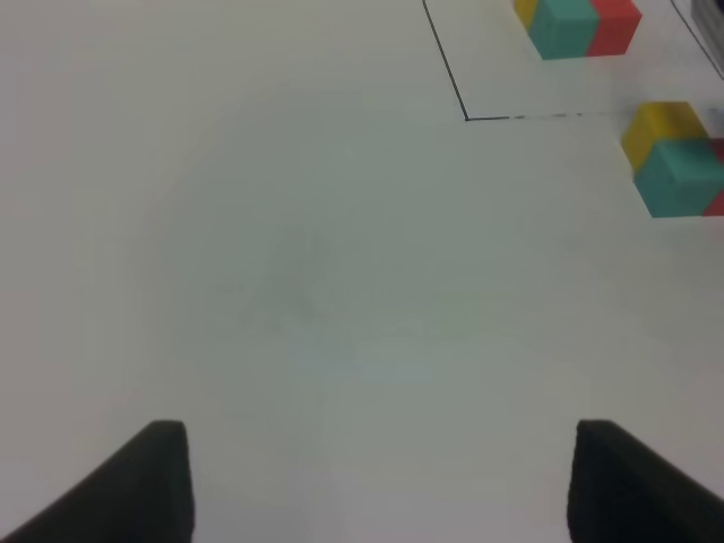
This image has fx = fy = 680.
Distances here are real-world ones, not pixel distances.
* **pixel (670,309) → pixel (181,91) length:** 0.376 m
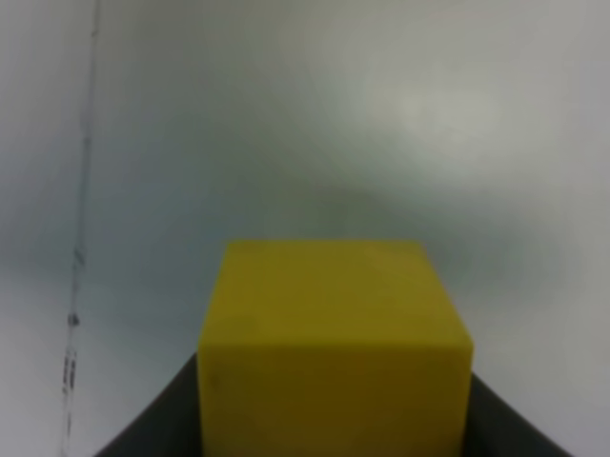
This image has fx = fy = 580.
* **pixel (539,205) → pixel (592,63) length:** 0.035 m
